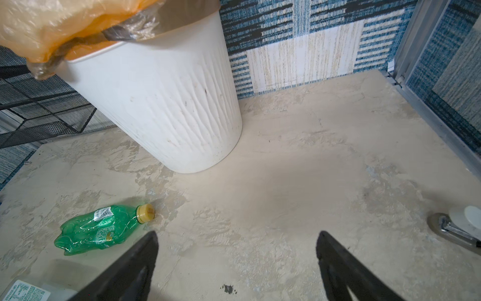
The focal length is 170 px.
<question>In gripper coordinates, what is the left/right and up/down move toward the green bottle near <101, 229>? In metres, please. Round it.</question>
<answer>left by 0.24, down by 0.17</answer>
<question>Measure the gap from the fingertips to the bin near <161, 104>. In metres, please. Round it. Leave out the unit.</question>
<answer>0.20</answer>
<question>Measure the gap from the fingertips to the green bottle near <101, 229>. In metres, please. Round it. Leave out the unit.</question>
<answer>0.33</answer>
